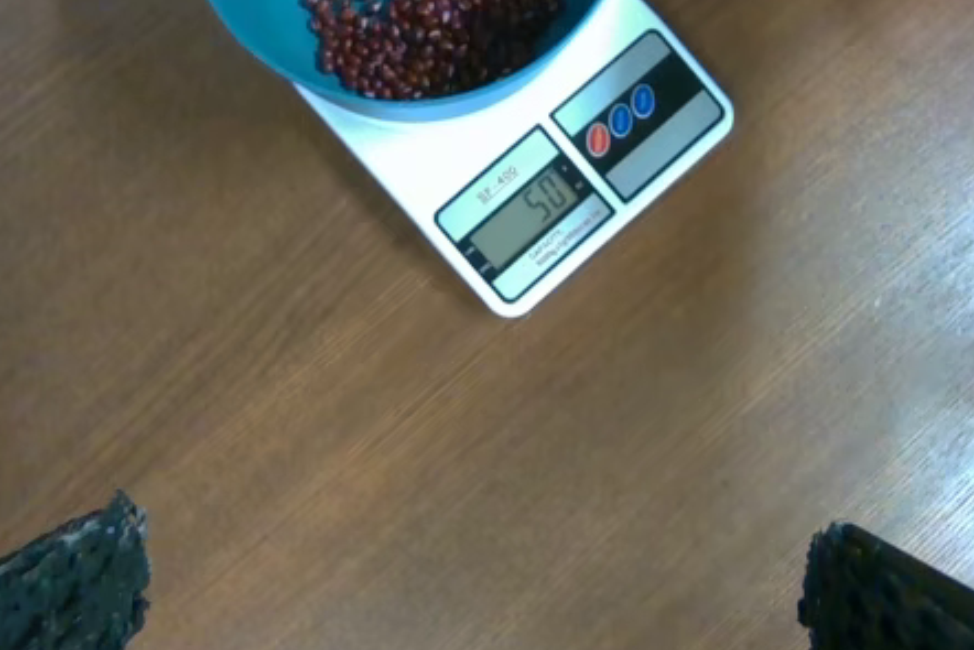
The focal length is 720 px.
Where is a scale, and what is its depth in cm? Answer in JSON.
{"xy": [523, 179], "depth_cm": 33.5}
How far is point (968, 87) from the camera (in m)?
0.360
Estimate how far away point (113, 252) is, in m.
0.354
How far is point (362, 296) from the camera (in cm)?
35.0
